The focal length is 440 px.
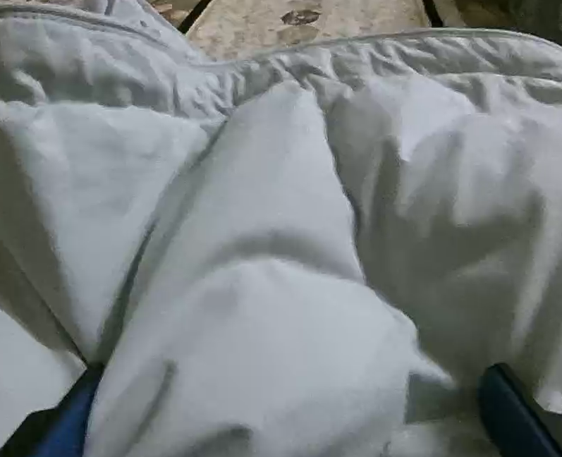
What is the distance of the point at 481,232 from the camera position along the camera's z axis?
109 millimetres

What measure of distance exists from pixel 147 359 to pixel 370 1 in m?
0.57

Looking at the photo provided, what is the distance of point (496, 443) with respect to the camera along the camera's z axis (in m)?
0.08

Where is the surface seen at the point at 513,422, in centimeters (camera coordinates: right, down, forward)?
(5.2, 4.3, 7.9)

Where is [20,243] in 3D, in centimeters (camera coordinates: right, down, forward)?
(-7.9, 0.4, 11.4)

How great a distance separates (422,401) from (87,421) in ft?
0.27

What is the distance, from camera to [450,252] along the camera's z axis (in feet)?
0.37

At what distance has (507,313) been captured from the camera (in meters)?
0.10

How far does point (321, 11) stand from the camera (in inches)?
19.92

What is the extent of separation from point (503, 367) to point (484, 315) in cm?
1.5

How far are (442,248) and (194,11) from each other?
52.1 centimetres

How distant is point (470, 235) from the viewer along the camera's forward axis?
0.360ft

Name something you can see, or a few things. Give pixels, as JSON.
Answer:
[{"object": "jacket", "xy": [296, 200]}]

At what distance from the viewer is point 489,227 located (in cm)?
10.8

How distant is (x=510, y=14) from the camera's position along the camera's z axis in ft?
1.46
